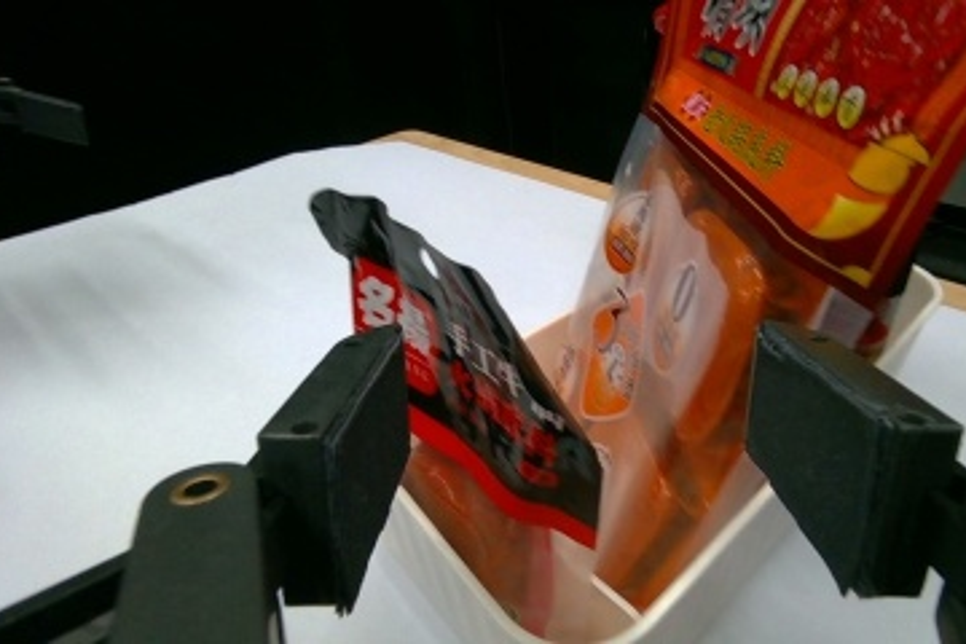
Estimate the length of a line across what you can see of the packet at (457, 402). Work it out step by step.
Actual span ≈ 14.5 cm
Edge pixels: (321, 191), (587, 604)
Span in pixels = √((587 − 321)² + (604 − 191)²) = 491 px
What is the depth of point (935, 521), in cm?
6.5
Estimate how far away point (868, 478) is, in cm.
6.7
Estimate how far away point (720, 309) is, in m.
0.15
